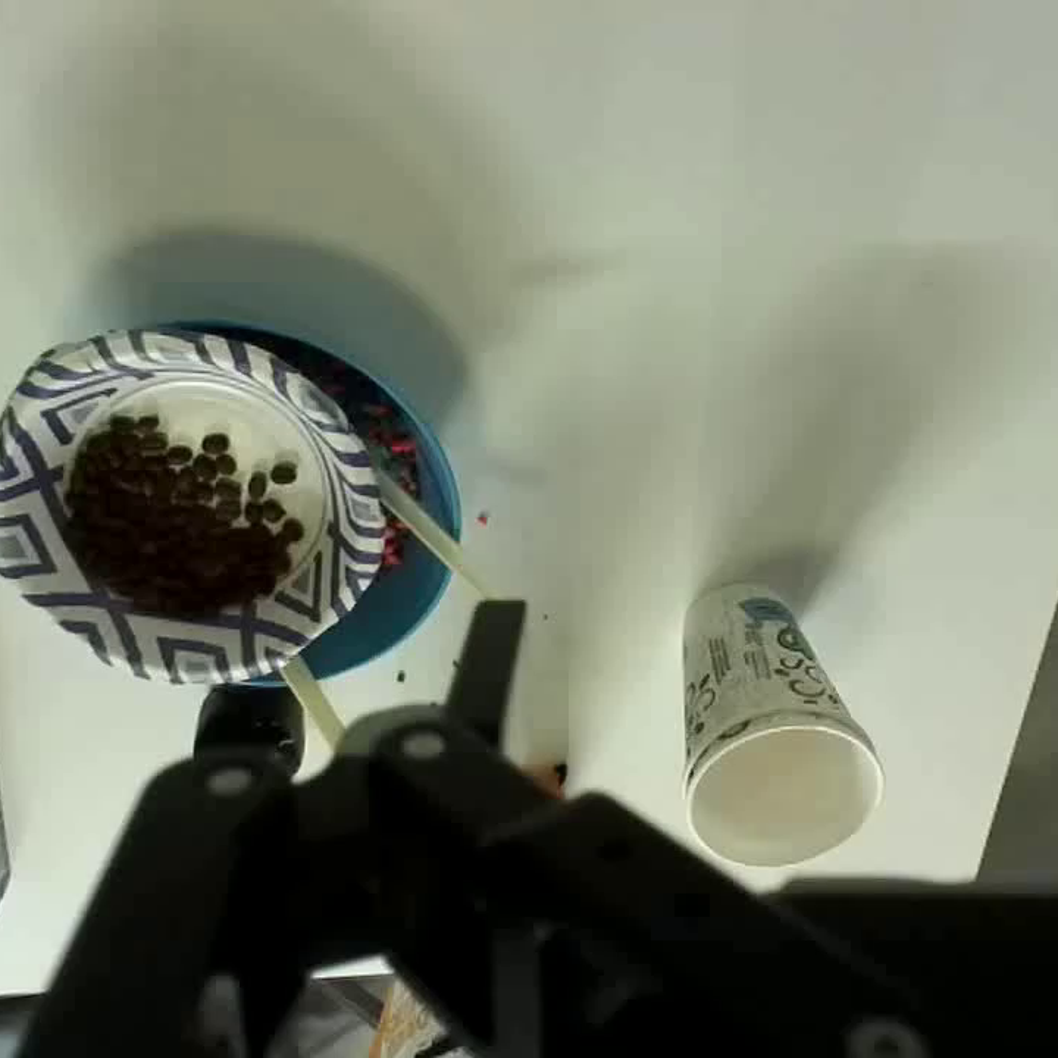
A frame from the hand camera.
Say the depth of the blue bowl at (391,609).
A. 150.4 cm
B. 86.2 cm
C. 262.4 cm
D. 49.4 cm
D
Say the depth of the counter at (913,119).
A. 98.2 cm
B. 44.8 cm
B
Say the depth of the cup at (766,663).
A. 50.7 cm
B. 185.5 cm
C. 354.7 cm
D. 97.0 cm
A
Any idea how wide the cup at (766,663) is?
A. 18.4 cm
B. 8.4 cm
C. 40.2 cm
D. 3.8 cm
B
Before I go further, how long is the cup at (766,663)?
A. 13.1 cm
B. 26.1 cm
A
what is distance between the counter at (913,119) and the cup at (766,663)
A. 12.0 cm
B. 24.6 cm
B
